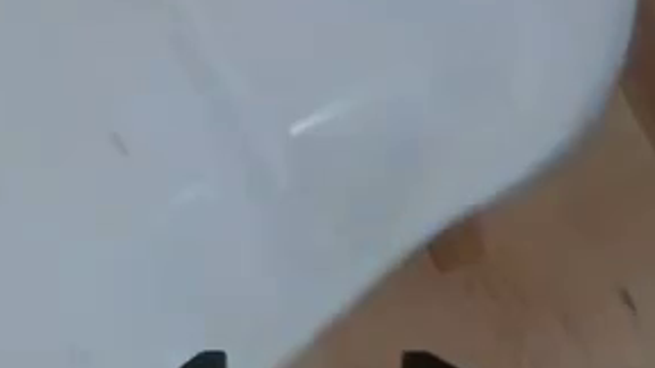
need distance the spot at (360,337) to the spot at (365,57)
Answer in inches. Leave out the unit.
2.6
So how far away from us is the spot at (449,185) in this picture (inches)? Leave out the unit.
6.7
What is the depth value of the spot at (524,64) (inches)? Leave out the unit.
6.5
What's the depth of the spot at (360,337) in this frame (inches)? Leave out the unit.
7.0
